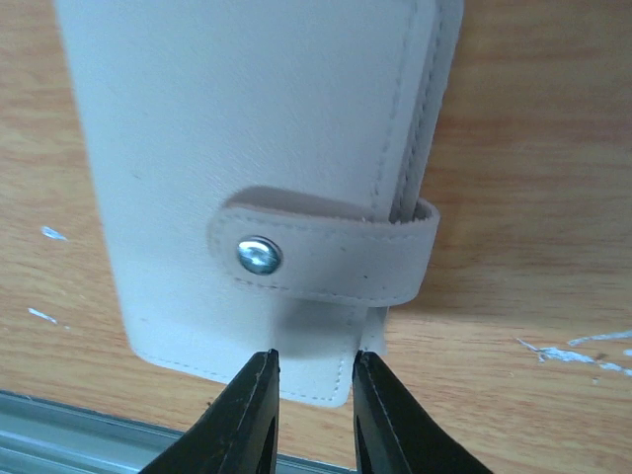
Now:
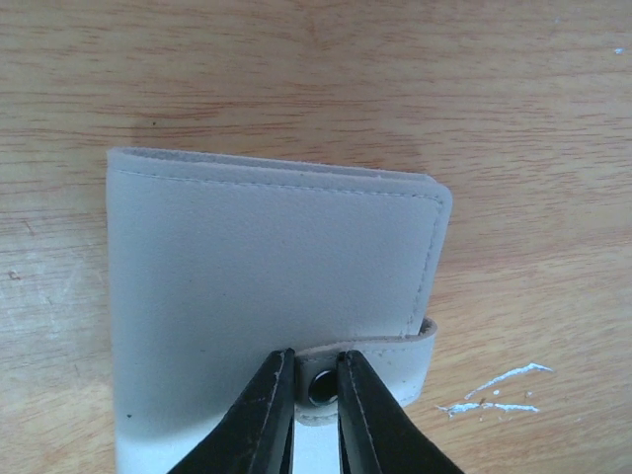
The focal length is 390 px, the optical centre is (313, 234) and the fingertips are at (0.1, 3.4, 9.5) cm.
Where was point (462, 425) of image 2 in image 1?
[561, 379]
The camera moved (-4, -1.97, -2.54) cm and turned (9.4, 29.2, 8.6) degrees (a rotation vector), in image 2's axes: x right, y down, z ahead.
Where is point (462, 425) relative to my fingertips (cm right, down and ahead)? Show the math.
Match in image 1: (561, 379)
Lens distortion: small
Without the rotation = (561, 379) rotated by (-9.4, -29.2, -8.6) degrees = (363, 403)
Parallax in x = 363 - 462 = -99 px
Pixels from centre = 363 - 313 = 50 px
Depth = (focal length * move right - pixels from centre * move ahead) / parallax = (390 * (-4) - 50 * (-2.54)) / (-99) = (-1560 - (-127)) / (-99) = -1433 / (-99) = 14.5 cm
Right of the camera = (x - centre x) * depth / focal length = (462 - 313) * 14.5 / 390 = 5.5 cm
Down from the camera = (y - centre y) * depth / focal length = (425 - 234) * 14.5 / 390 = 7.1 cm
From the fingertips = (right, down, depth) - fingertips = (5.5, 7.1, 14.5) - (0.1, 3.4, 9.5) = (5.4, 3.7, 5.0) cm
Between the fingers? no
